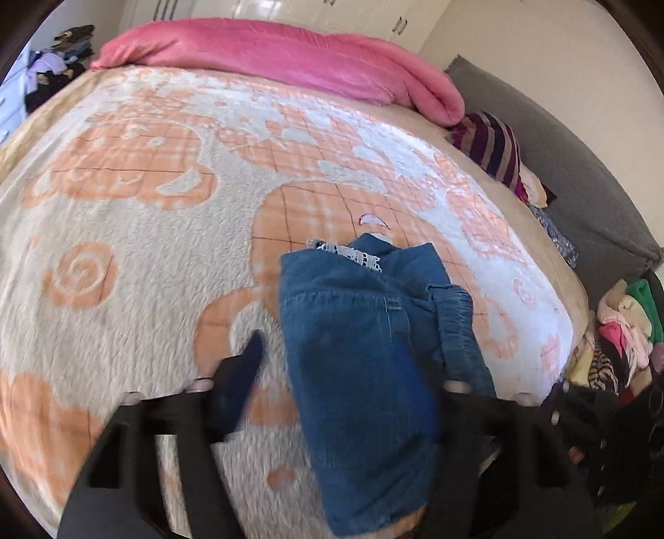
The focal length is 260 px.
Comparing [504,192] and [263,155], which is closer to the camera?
[263,155]

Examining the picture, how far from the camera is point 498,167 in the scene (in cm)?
89.9

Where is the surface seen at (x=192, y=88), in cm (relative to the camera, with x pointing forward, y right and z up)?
(34.9, -27.0, 36.5)

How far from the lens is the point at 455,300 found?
178 mm

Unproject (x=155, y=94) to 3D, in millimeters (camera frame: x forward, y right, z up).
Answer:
(297, -321, 331)

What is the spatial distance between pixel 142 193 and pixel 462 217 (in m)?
0.49

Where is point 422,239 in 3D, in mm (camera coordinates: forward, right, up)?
(321, 122, 45)

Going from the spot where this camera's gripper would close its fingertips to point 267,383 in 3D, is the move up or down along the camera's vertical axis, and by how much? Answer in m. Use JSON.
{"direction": "down", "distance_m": 0.034}

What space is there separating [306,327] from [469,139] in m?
1.19

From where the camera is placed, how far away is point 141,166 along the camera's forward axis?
199mm

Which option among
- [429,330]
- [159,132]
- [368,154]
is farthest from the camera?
[368,154]

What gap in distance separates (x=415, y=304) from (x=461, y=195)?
43.4 centimetres

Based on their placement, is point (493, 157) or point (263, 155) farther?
point (493, 157)

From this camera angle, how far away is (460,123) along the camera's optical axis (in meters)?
1.05

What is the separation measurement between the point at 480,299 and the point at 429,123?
1.13 metres

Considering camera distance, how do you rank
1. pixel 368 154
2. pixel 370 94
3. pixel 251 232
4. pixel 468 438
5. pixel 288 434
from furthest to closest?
pixel 370 94 → pixel 368 154 → pixel 251 232 → pixel 288 434 → pixel 468 438

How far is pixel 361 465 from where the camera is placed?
0.10 metres

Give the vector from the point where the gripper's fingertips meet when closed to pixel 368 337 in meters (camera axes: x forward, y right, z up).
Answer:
(0.015, 0.023, -0.002)

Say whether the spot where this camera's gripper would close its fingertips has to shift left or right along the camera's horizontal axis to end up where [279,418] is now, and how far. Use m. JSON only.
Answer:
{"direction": "left", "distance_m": 0.030}

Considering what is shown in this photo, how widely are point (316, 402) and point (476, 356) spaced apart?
11.5cm

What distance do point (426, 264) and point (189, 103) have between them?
0.44 m

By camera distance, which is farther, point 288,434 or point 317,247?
point 317,247

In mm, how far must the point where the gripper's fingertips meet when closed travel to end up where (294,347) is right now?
25

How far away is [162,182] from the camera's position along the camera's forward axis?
0.658 feet

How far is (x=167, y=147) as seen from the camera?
0.23 metres

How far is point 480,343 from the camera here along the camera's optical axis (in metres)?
0.25

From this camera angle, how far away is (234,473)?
10.4 cm
